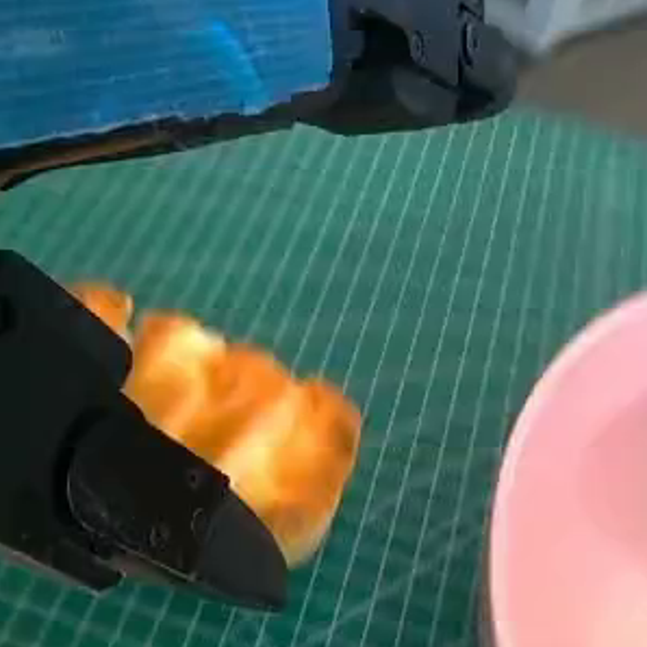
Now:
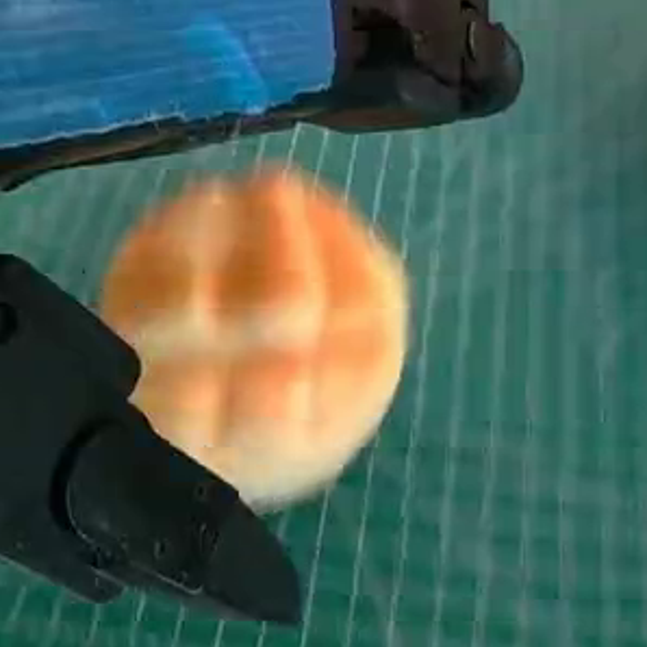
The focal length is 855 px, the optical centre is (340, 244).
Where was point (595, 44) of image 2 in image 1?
[419, 501]
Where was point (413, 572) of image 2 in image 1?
out of view
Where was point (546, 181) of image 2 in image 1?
out of view
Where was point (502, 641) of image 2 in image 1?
out of view
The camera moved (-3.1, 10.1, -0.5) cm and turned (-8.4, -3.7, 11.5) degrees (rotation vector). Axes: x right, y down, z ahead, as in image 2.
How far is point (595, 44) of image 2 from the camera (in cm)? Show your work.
In image 1: (419, 501)
Lens distortion: small
Without the rotation = (419, 501) rotated by (8.4, 3.7, -11.5) degrees = (508, 346)
Shift in y = 346 - 44 = 302 px
Pixels from centre = 346 - 244 = 102 px
Depth = (focal length * move down - pixels from centre * move ahead) / shift = (855 * 10.1 - 102 * (-0.5)) / 302 = (8635.5 - (-51)) / 302 = 8686.5 / 302 = 28.8 cm
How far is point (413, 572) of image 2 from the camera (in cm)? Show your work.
In image 1: out of view, so can't triangulate
Depth by eye ≈ 19.8 cm
